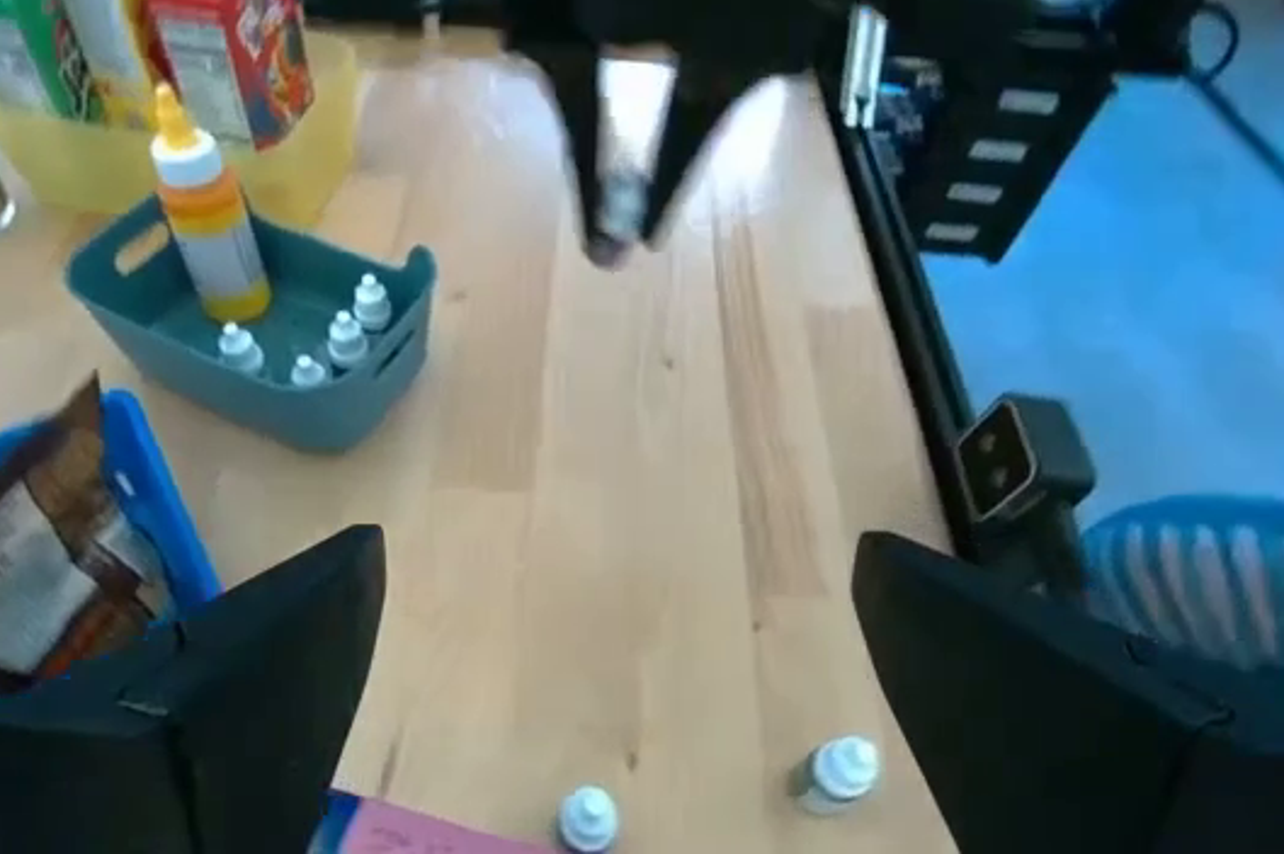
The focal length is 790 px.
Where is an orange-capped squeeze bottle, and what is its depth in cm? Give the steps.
Location: (209, 212)
Edge pixels: (166, 214), (240, 191)
Size in pixels = sqrt((240 - 166)^2 + (214 - 191)^2) = 77 px
True size: about 3.5 cm
Distance = focal length * true size / size in pixels = 790 * 3.5 / 77 = 35.9 cm
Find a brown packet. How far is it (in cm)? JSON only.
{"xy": [3, 551], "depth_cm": 23.0}
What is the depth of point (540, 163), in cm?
51.5
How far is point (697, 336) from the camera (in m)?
0.424
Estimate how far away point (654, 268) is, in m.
0.456
